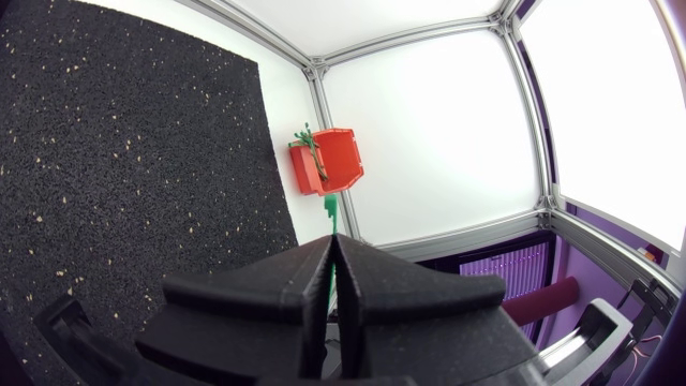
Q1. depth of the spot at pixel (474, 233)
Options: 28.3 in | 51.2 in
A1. 28.3 in

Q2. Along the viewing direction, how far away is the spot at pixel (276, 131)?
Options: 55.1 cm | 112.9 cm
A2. 55.1 cm

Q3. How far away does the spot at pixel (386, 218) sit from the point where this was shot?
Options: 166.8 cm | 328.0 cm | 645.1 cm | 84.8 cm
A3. 84.8 cm

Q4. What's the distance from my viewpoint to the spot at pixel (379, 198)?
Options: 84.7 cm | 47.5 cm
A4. 84.7 cm

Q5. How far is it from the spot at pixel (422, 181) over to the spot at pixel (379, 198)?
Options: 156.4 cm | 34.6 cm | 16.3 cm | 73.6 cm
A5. 16.3 cm

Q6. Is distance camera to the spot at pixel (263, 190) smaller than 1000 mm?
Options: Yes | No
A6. Yes

